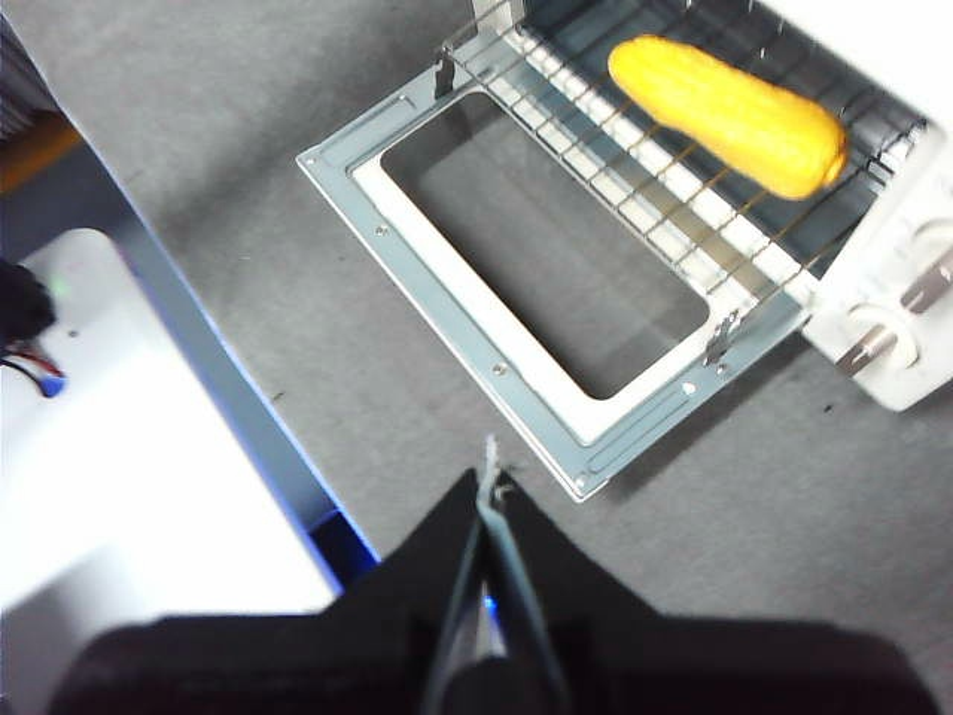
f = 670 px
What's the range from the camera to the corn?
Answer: 31.6 cm.
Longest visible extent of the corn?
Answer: 13.1 cm.
